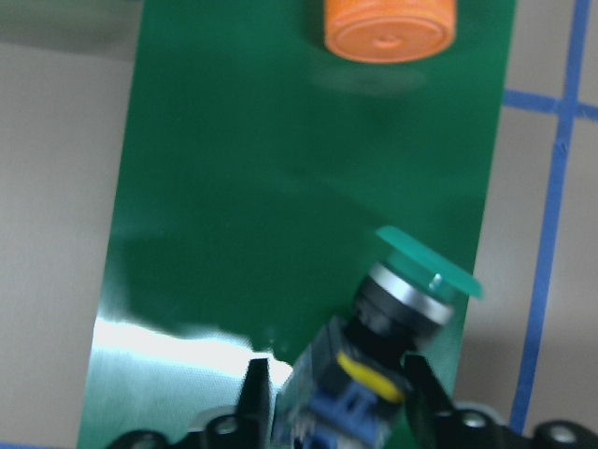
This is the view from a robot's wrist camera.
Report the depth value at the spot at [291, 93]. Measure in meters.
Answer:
0.174 meters
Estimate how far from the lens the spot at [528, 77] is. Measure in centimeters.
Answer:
25.7 centimeters
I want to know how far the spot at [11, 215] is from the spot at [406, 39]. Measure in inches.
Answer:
8.8 inches
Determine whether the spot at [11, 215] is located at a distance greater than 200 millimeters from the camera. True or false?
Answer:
True
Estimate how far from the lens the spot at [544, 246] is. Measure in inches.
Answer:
10.4 inches
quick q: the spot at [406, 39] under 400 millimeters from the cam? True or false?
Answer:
True
